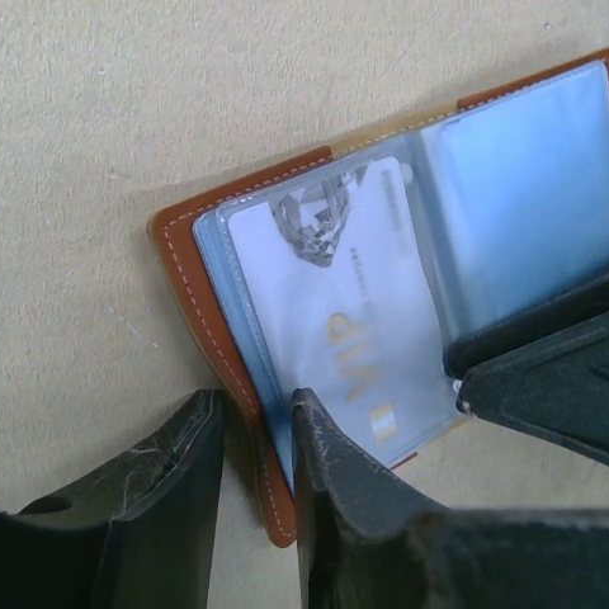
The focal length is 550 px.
Q1. To bring the wallet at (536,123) toward the white credit card at (322,240), should the gripper drag it rightward in the image?
A1. no

Q2. If someone who confuses left with right were asked to point at the object on the right here, which would they point at, the wallet or the white credit card at (322,240)?
A2. the white credit card

Q3. If you index the photo as a matrix with rows counted from the top, does the white credit card at (322,240) sit in an earlier row than the wallet?
A3. no

